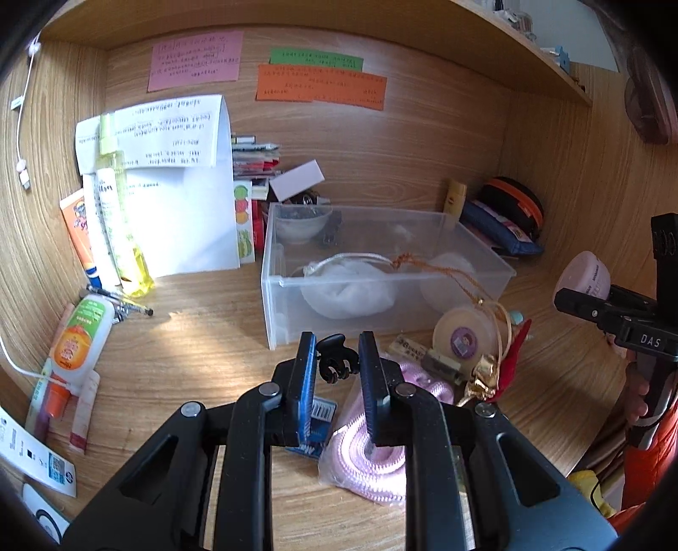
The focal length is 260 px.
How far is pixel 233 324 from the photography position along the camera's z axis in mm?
243

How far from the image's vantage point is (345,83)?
1.096 ft

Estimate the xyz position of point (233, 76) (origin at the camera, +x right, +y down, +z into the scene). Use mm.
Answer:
(-155, -291, 278)

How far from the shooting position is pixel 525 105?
0.365 metres

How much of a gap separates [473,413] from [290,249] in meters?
0.315

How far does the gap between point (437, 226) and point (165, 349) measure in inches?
15.13

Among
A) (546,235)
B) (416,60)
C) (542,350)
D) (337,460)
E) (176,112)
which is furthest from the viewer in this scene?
(546,235)

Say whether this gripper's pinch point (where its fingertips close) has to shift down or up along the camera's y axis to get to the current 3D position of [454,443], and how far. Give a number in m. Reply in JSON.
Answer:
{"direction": "down", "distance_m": 0.017}

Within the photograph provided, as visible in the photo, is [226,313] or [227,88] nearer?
[226,313]

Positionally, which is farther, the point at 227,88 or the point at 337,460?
the point at 227,88

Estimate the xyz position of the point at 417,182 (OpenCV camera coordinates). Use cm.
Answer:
(15.3, -18.1, 47.6)

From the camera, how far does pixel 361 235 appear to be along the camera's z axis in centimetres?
35.8

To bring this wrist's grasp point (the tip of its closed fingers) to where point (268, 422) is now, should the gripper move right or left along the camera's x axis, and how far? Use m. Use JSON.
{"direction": "left", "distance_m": 0.021}

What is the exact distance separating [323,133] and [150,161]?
0.892ft

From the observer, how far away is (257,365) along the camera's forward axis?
8.16 inches

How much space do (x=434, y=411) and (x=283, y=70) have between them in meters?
0.431

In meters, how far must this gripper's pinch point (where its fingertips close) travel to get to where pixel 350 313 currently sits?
0.094

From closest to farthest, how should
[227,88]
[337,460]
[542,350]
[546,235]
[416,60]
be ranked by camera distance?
[337,460]
[542,350]
[227,88]
[416,60]
[546,235]

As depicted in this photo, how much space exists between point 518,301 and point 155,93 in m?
0.634

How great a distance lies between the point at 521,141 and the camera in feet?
1.345

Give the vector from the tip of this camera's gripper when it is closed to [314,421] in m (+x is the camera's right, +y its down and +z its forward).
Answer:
(-0.017, 0.070, 0.034)

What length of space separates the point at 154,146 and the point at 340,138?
29.2 centimetres

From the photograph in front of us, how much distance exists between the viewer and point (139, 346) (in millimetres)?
195

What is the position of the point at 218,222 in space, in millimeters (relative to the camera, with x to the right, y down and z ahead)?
(-145, -62, 284)

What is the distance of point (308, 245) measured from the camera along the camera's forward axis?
361 millimetres

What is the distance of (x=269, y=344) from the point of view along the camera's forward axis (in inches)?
8.64

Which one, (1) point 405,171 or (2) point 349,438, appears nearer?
(2) point 349,438
